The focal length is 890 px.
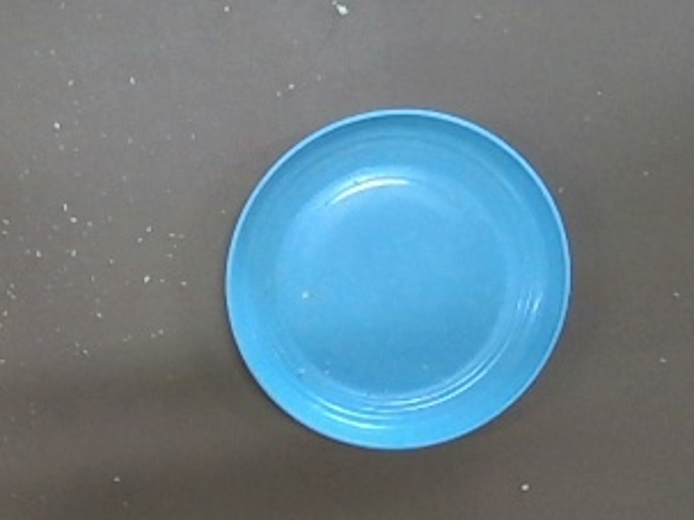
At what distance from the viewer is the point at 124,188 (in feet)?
1.70

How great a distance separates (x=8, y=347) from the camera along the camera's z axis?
517 mm

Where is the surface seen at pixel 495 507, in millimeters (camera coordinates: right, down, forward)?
(92, 156, 572)

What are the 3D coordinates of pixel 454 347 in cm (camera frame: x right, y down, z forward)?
(6.3, 5.3, 54.8)

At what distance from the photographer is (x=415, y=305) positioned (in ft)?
1.78

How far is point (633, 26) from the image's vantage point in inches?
21.81

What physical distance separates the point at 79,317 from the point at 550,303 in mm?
279

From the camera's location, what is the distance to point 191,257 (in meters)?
0.53

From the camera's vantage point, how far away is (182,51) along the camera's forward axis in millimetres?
516

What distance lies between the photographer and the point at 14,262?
0.51m

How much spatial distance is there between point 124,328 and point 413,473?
20.1 centimetres

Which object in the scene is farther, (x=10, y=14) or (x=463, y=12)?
(x=463, y=12)

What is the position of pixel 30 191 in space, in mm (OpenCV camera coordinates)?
(-188, -42, 510)

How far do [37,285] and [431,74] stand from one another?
265 mm

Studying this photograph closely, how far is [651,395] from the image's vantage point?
579 mm

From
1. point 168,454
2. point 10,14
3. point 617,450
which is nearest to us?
point 10,14

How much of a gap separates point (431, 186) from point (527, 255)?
2.72 inches

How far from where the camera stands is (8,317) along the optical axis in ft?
1.69

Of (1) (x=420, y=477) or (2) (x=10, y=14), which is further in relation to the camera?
(1) (x=420, y=477)

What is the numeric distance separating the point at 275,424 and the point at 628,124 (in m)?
0.28

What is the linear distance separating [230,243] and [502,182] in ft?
0.53

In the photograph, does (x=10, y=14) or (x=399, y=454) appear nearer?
(x=10, y=14)

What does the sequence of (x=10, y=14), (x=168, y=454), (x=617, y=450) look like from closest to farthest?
1. (x=10, y=14)
2. (x=168, y=454)
3. (x=617, y=450)
